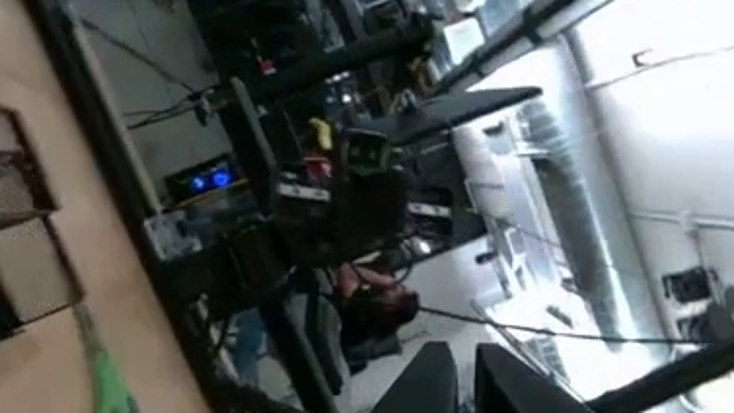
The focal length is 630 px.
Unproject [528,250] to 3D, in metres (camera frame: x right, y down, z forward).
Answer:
(1.339, 0.366, 5.138)

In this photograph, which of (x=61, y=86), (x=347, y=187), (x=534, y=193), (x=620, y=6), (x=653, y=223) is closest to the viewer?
(x=347, y=187)

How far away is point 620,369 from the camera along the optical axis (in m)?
4.45

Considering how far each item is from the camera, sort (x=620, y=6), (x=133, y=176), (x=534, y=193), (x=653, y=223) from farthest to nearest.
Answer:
1. (x=534, y=193)
2. (x=653, y=223)
3. (x=620, y=6)
4. (x=133, y=176)

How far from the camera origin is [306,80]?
4.135 ft

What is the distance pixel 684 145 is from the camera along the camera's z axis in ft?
11.62

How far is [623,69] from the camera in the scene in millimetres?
3852

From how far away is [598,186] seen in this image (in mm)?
4283

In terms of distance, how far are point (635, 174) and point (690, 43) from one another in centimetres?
116.8

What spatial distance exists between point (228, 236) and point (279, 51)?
4.72m

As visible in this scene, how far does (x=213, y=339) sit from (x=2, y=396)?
0.38 meters

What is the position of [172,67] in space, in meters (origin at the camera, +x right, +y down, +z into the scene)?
(-1.525, -1.085, 5.169)

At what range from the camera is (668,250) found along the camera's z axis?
4082mm

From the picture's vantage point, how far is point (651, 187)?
13.209 ft

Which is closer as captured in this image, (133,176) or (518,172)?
(133,176)

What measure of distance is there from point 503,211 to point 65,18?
4.75 m

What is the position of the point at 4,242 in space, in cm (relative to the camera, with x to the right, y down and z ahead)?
(-22.8, 2.4, 41.0)

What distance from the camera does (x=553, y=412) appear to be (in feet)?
0.25

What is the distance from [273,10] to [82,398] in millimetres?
5071

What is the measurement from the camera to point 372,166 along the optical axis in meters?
0.63

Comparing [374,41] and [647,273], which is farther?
[647,273]

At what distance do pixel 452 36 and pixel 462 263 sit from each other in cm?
187.5

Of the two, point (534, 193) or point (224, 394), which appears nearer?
point (224, 394)
